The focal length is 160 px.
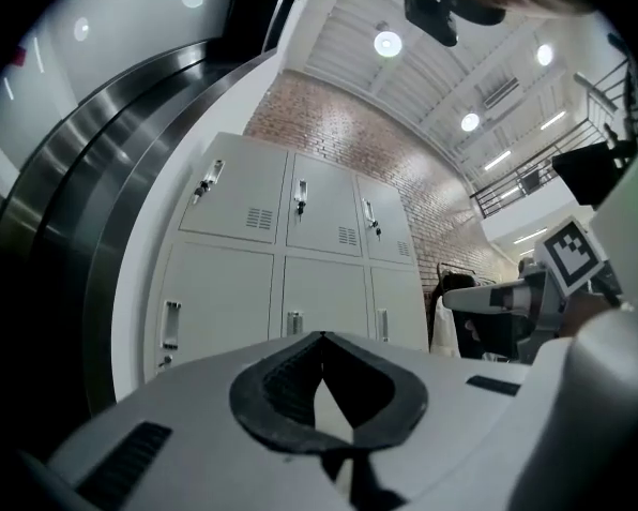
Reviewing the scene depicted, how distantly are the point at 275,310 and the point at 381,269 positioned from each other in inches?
15.04

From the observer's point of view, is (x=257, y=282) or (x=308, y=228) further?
(x=308, y=228)

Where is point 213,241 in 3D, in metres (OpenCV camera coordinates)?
(-0.260, -0.035, 0.359)

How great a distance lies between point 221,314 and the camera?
316mm

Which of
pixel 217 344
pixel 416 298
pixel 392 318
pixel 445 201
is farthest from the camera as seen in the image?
pixel 445 201

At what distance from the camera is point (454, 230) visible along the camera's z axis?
6.679 ft

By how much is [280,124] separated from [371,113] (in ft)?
7.839

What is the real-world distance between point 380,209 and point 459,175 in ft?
20.001

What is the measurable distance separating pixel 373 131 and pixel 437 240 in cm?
184.0

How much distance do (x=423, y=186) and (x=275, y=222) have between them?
2469 millimetres

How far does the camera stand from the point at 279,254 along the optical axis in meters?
0.421

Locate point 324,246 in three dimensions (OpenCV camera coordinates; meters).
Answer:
(0.018, -0.026, 0.485)

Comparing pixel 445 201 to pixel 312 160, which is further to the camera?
pixel 445 201

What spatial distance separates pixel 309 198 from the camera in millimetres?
529

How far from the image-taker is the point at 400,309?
0.525 meters

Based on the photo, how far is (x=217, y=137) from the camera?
46.4 cm

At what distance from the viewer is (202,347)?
0.276 meters

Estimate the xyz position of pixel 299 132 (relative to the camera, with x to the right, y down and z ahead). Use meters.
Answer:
(-0.186, -1.154, 1.299)

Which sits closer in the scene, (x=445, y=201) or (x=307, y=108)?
(x=307, y=108)

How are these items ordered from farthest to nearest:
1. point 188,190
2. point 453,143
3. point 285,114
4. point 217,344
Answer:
point 453,143 → point 285,114 → point 188,190 → point 217,344

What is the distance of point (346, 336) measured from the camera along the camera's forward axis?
0.096 metres

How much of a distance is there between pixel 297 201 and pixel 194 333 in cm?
45.3

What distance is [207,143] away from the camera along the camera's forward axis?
48.9cm
